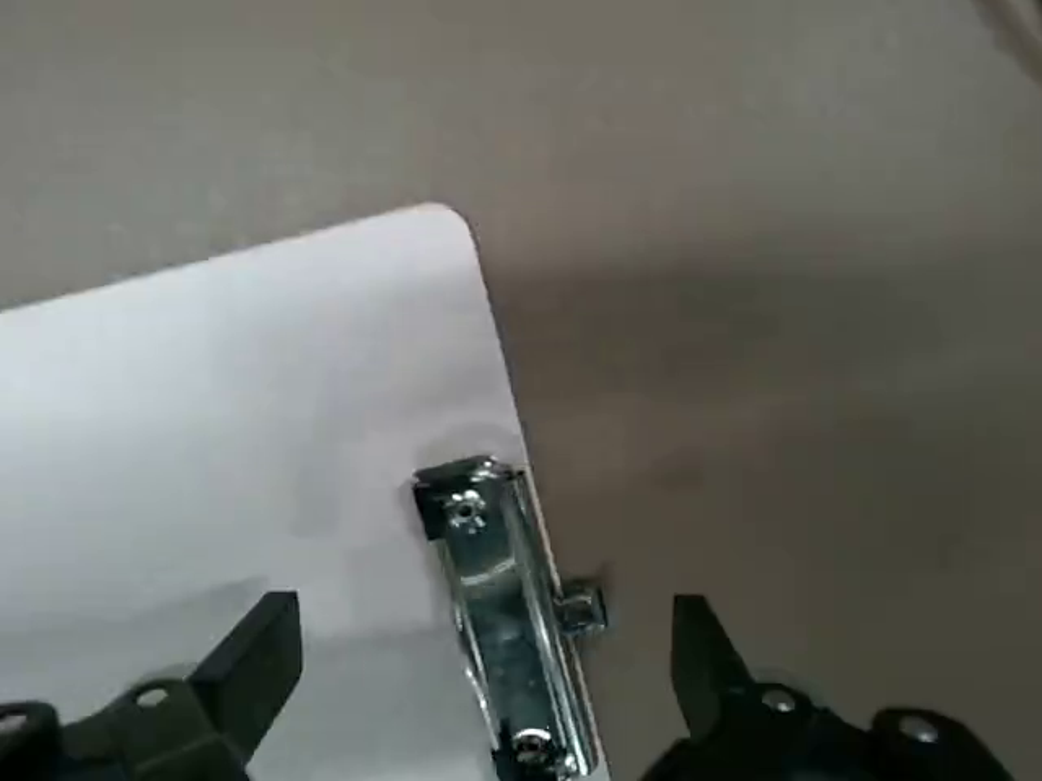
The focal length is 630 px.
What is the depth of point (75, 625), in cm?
16.5
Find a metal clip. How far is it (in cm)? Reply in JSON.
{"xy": [518, 622], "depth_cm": 16.7}
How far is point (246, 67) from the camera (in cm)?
14.2
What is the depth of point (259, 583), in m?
0.17
